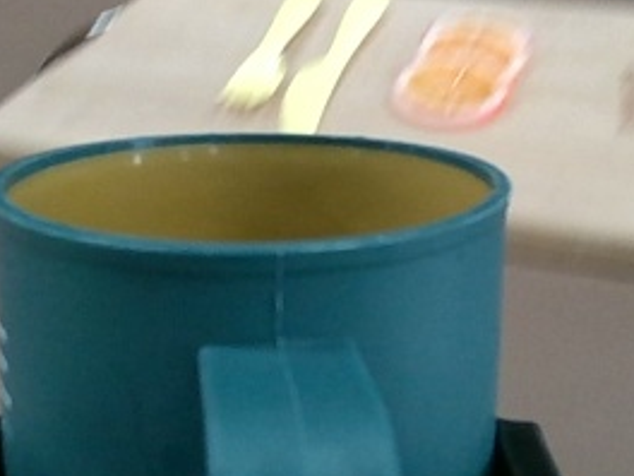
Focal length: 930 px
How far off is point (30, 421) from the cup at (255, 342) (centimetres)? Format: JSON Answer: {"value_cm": 3.6}
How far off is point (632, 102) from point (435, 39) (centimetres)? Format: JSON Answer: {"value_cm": 11.3}
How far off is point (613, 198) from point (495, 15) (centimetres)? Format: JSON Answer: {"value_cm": 19.3}
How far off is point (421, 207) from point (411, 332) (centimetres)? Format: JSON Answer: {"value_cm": 4.7}
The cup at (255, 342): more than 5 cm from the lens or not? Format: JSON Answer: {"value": true}
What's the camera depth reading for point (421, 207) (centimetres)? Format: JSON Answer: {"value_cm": 16.5}
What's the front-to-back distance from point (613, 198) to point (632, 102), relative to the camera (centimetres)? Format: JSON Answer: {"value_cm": 6.5}
